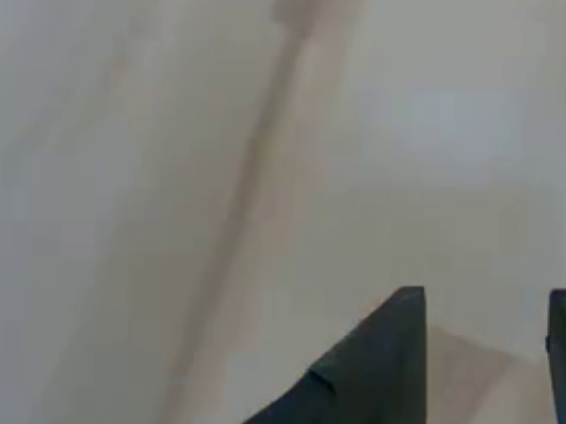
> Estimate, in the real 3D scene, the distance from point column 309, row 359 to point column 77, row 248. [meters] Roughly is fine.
Estimated: 0.07 m.
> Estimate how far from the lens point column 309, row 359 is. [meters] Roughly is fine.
Somewhere near 0.19 m.
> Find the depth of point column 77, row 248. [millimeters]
That's 193 mm.
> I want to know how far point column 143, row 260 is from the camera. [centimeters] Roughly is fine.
Depth: 19 cm.
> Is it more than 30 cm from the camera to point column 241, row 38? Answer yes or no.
No.
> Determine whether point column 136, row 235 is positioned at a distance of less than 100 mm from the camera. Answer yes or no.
No.
